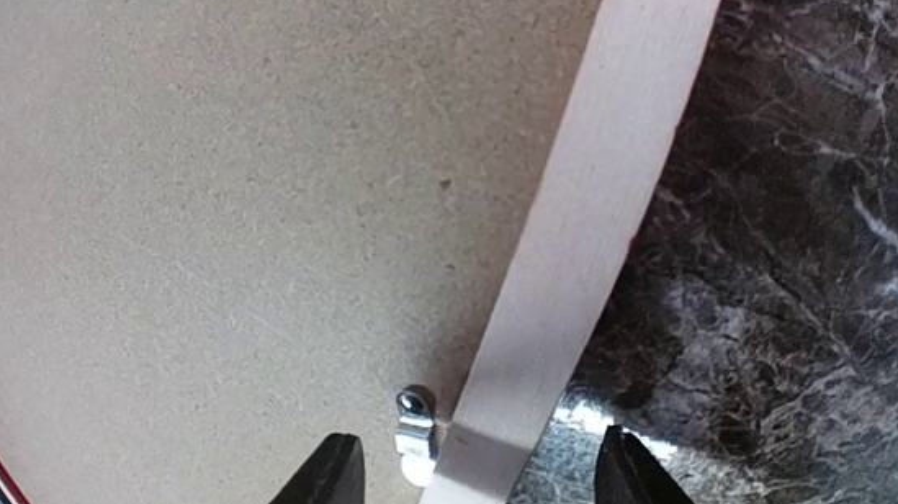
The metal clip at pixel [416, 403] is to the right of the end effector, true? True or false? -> false
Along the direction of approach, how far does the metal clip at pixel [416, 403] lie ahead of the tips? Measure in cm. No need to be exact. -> 2 cm
